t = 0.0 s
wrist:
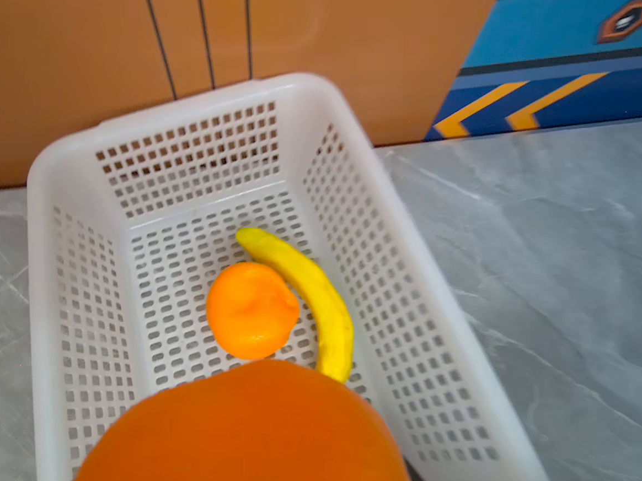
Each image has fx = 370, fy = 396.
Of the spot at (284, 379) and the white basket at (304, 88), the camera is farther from the white basket at (304, 88).
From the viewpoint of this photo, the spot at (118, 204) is 32.9 centimeters away.
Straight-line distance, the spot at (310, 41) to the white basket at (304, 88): 3.6 centimeters.
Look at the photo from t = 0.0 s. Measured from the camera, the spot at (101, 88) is 30.3 centimeters away.
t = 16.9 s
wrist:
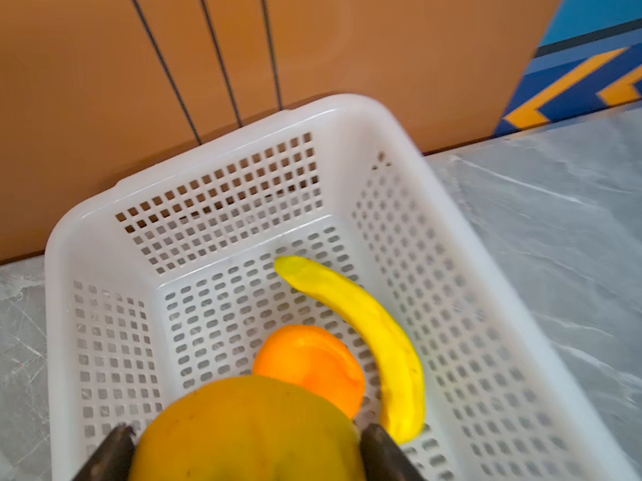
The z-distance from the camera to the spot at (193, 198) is 27.9 centimeters.
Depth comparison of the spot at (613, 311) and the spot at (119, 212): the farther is the spot at (613, 311).
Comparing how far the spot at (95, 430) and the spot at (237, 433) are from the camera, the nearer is the spot at (237, 433).
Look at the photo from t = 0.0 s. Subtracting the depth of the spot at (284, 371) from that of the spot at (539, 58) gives 32.4 centimeters.
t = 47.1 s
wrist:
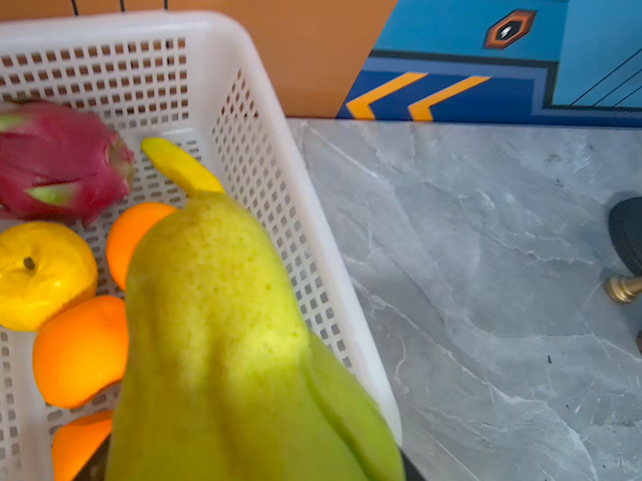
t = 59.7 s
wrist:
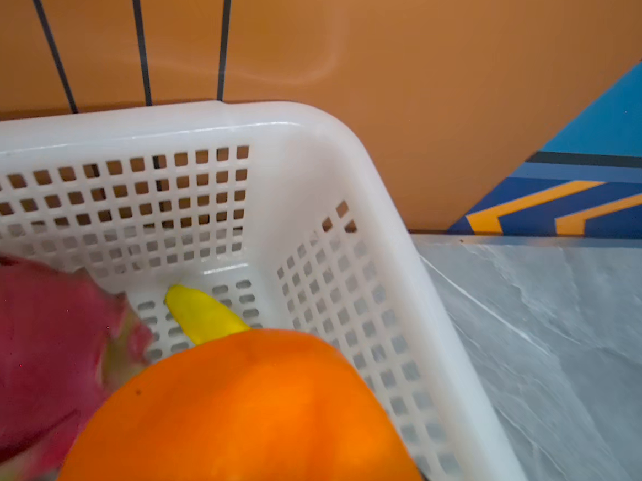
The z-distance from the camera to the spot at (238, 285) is 23.7 centimeters.
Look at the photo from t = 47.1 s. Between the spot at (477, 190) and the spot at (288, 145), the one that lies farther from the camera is the spot at (477, 190).
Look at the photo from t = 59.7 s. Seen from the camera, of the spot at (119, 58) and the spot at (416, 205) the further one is the spot at (416, 205).
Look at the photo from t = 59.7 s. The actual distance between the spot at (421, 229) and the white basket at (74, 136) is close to 27.1 centimeters.
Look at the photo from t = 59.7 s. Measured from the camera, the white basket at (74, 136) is 13.8 centimeters away.
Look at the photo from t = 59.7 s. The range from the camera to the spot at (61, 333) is 13.0 centimeters.
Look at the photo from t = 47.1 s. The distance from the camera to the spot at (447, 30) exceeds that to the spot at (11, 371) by 16.4 centimeters.
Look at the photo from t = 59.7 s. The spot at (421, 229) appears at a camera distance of 33.5 centimeters.
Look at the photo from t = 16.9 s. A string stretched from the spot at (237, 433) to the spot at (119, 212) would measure 22.9 centimeters.
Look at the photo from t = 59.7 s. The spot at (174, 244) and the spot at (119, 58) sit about 9.4 centimeters from each other.
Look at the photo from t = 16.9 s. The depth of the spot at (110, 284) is 27.0 centimeters.
